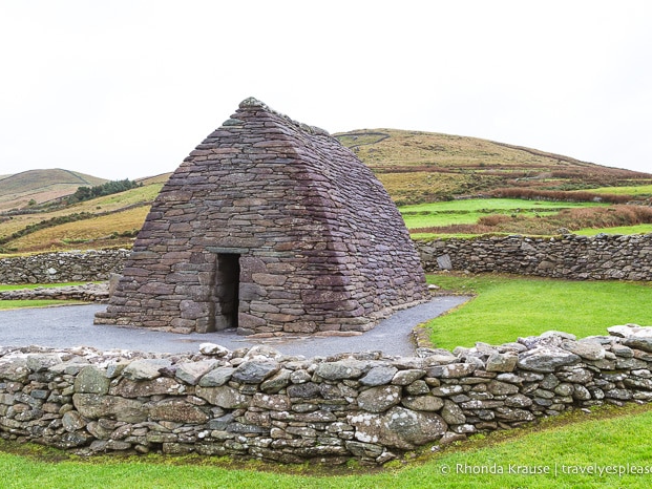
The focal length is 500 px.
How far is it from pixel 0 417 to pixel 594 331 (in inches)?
422

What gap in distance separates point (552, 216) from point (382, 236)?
21.4 m

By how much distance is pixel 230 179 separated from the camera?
14.0 m

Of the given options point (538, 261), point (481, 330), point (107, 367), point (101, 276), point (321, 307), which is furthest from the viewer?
point (101, 276)

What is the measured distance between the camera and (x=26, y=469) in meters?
6.02

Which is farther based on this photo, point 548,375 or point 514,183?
point 514,183

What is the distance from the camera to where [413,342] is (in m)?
11.3

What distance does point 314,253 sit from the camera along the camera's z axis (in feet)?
42.7

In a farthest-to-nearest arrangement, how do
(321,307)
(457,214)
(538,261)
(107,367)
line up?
1. (457,214)
2. (538,261)
3. (321,307)
4. (107,367)

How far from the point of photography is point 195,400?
20.4 feet

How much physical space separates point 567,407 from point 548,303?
9.03 meters

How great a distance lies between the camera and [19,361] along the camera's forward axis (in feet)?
22.9

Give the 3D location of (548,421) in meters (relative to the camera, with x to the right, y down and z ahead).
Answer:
(2.69, 2.13, 6.01)

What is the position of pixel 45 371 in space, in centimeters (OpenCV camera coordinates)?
(-378, 172, 678)

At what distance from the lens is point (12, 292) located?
21.6 m

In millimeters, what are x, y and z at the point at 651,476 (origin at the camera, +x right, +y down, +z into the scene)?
(3101, 2215, 4740)

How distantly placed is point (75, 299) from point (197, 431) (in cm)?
1713

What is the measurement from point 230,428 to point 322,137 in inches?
503

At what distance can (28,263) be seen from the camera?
28.3 meters

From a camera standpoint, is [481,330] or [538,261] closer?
[481,330]

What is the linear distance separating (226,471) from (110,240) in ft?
132

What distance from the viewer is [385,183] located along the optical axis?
68.2 meters

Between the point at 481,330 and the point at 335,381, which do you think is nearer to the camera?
the point at 335,381
